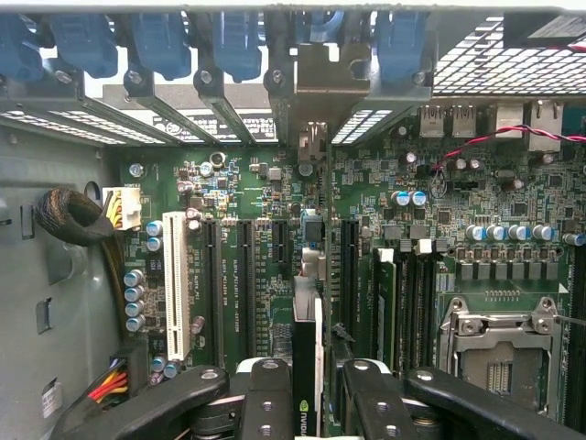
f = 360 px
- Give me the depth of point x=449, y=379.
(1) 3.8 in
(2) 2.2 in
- (1) 3.8 in
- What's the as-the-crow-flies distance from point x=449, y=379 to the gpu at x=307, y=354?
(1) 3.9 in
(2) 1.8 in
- (2) 1.8 in
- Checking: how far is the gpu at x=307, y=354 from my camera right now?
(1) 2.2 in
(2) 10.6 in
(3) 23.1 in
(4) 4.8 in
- (4) 4.8 in
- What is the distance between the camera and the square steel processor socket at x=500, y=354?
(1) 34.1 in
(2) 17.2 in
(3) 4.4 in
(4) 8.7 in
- (4) 8.7 in
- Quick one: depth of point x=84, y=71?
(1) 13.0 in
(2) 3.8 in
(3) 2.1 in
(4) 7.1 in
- (2) 3.8 in
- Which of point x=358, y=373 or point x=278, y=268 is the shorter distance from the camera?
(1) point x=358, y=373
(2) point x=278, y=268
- (1) point x=358, y=373
